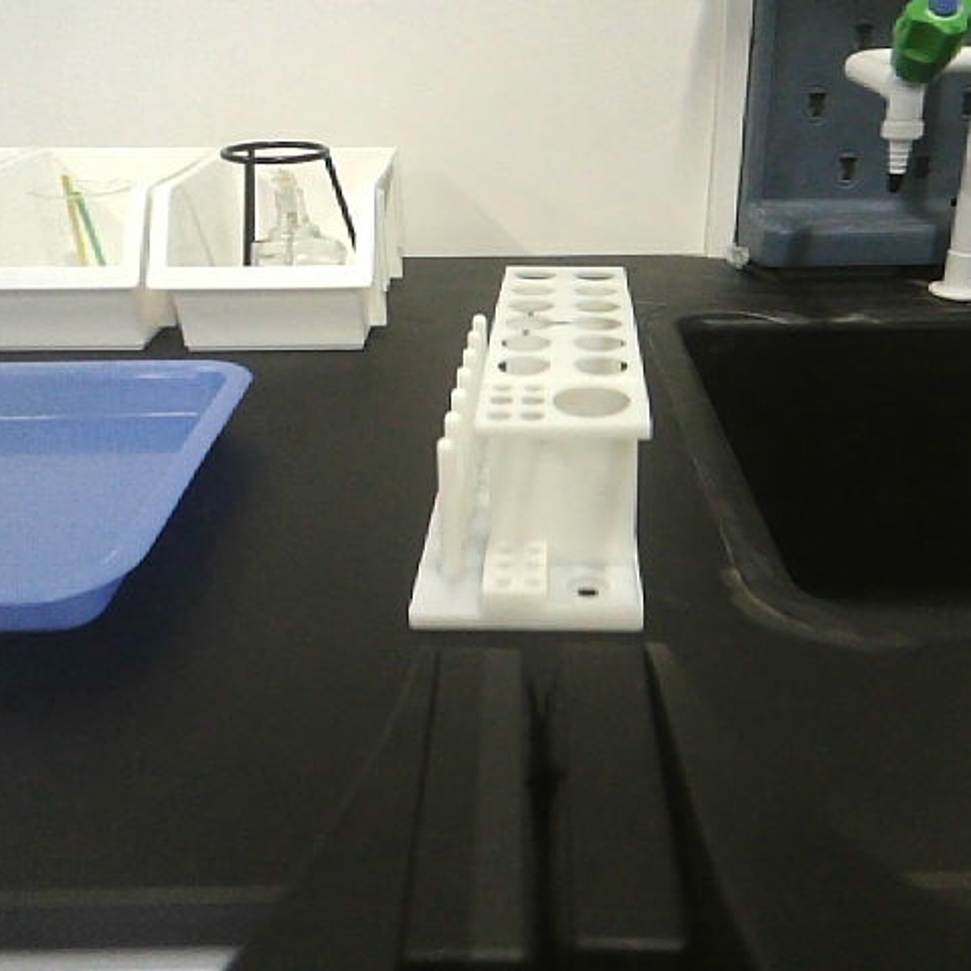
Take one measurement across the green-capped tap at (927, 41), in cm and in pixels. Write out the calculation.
True span ≈ 3.9 cm
Edges: (893, 41), (963, 41)
Span in pixels = 963 - 893 = 70 px
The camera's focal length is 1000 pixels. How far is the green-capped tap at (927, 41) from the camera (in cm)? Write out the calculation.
Depth = focal length × true span / span in pixels = 1000 × 3.9 / 70 = 55.7 cm
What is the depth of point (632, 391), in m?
0.410
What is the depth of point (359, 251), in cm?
70.0
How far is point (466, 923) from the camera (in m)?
0.074
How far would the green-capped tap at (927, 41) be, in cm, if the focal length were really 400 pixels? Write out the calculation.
Depth = focal length × true span / span in pixels = 400 × 3.9 / 70 = 22.3 cm
